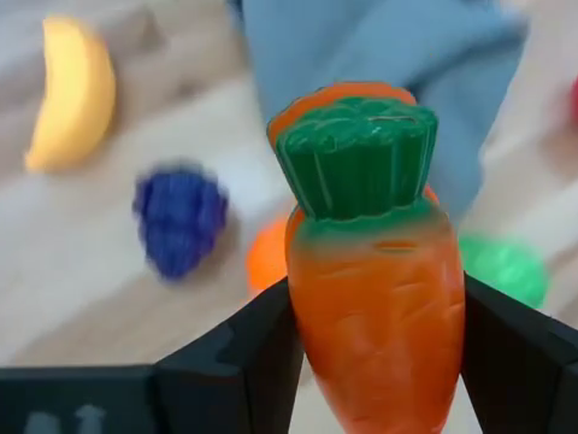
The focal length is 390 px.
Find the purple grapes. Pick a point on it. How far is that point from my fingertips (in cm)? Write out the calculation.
Where the fingertips would meet: pixel (373, 289), depth ≈ 11.0 cm
Purple grapes: pixel (180, 222), depth ≈ 20.2 cm
Ahead = object depth − fingertip depth = 20.2 − 11.0 = 9.2 cm
Right of the fingertips ≈ -9.2 cm
Down from the fingertips ≈ -1.8 cm
Total distance = √(ahead² + right² + down²) = √(9.2² + (-9.2)² + (-1.8)²) = 13.1 cm
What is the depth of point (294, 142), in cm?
7.1
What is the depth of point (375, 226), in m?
0.07
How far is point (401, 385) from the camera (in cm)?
7.8
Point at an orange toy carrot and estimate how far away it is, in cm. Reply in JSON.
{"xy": [369, 300], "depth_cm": 7.4}
